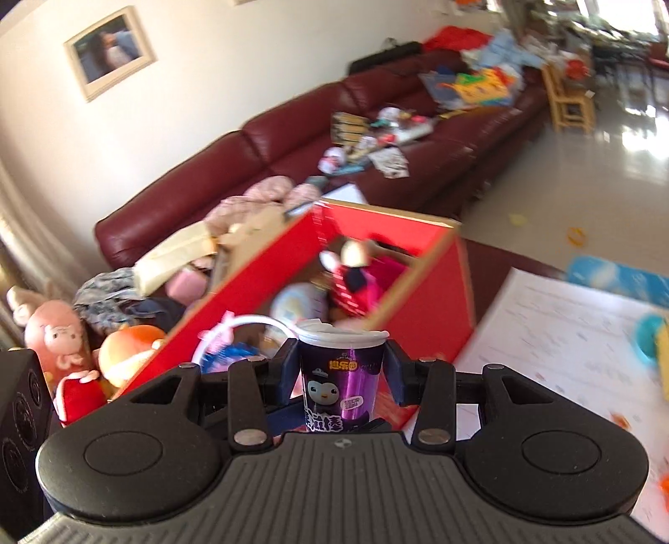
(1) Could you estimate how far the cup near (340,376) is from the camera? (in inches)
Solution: 4.9 inches
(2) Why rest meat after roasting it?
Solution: Resting lets the juices settle, so less is lost when the meat is sliced.
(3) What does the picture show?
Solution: A black gripper holds a small purple cup in a cluttered living room with toys, an open box and a long leather-look sofa.
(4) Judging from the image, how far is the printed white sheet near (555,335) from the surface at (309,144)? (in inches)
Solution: 58.8 inches
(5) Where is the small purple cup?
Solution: The small purple cup is between the jaws of the black gripper.
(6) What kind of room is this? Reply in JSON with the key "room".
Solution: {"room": "living room"}
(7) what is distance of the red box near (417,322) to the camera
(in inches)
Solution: 13.2 inches
